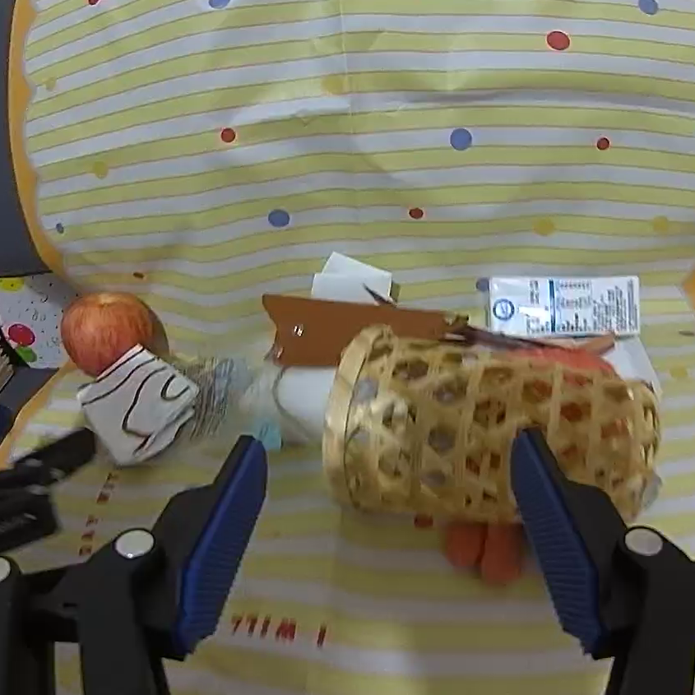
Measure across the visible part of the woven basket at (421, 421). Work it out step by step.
Real size ≈ 7.0 cm
Opposite edges: (475, 519), (506, 353)
Size in the image = √((506 - 475)² + (519 - 353)²) = 169 px
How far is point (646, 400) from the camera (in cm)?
17.9
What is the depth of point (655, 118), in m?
0.292
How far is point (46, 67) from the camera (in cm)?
29.1
